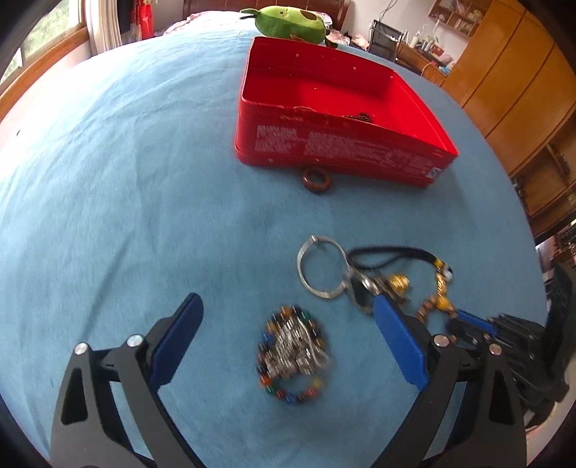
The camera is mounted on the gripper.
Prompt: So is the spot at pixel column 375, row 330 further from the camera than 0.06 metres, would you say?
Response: yes

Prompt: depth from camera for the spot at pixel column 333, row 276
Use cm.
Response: 17.0 centimetres

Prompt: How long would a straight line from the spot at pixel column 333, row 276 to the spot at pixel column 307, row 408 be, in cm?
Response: 10.6 centimetres

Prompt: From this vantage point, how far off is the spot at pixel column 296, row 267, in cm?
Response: 16.7 centimetres

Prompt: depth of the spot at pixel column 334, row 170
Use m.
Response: 0.212 metres

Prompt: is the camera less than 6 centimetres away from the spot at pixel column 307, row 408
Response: no

